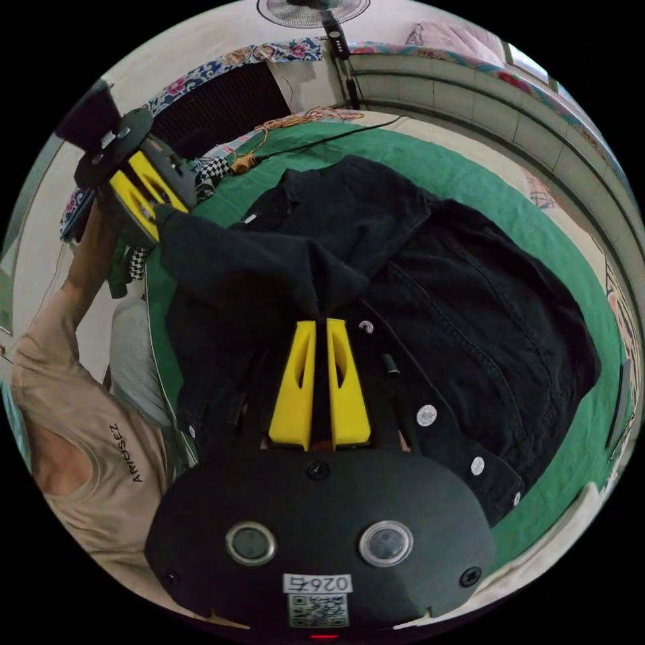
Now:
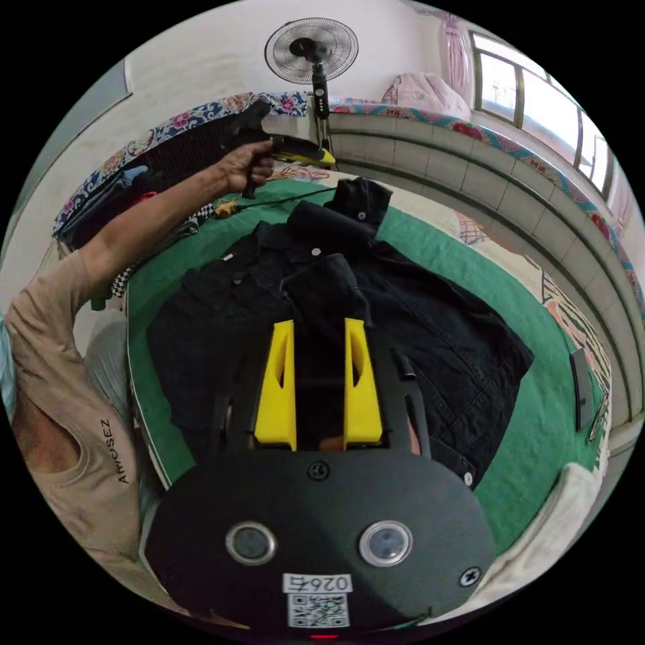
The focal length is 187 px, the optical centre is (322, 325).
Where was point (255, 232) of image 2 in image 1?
[281, 183]
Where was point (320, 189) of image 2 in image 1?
[355, 129]
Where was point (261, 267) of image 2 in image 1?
[294, 228]
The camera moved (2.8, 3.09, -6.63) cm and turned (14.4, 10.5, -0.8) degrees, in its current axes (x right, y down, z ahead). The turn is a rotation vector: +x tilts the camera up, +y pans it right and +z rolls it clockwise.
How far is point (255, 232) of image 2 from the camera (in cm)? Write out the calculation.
Same point in image 1: (281, 183)
Lens distortion: too large to triangulate
Depth by eye ≈ 34.2 cm
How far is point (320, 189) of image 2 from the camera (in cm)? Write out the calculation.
Same point in image 1: (355, 129)
Lens distortion: too large to triangulate
Depth by eye ≈ 47.4 cm
